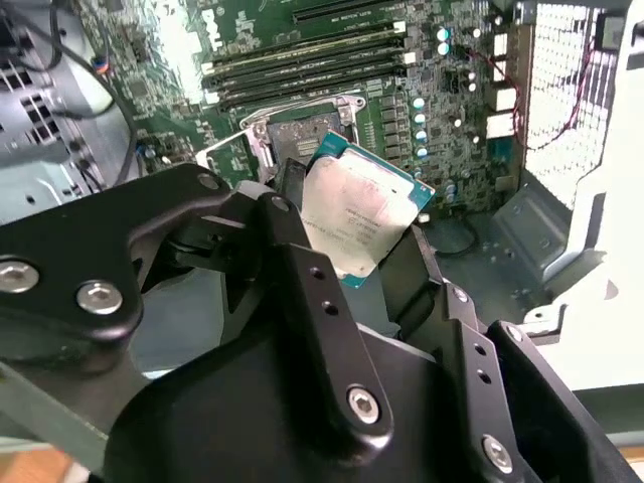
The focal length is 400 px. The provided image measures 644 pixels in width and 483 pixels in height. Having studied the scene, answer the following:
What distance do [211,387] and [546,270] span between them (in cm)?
23.0

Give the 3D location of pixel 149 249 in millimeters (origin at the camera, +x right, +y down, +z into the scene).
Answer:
(-38, 2, 89)

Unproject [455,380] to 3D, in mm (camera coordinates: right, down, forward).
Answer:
(29, 31, 86)

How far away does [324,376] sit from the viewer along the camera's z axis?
0.216ft

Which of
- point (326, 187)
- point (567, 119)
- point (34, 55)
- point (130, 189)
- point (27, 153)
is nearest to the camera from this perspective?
point (130, 189)

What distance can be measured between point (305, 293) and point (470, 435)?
4.0 cm

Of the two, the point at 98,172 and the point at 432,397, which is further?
the point at 98,172

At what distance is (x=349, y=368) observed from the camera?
7.0 cm

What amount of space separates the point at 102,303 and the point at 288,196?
2.81 inches

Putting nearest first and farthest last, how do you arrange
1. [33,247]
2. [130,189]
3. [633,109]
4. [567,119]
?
[33,247]
[130,189]
[633,109]
[567,119]

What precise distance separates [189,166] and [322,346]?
2.62 inches

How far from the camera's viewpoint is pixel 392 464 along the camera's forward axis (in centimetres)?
6.5

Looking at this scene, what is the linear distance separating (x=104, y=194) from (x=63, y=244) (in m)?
0.019

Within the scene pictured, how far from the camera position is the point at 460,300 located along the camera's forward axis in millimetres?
122

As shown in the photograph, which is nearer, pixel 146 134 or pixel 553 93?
pixel 553 93

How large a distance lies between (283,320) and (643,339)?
27.6cm

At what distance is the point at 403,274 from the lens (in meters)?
0.147

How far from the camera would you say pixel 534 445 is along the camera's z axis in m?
0.095

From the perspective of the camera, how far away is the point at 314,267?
0.301 ft

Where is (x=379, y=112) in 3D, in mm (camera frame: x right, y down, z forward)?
(47, -101, 320)

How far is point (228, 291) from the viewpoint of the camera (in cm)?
11.1

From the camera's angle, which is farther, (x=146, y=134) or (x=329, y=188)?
(x=146, y=134)

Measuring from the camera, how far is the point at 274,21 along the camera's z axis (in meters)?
0.286
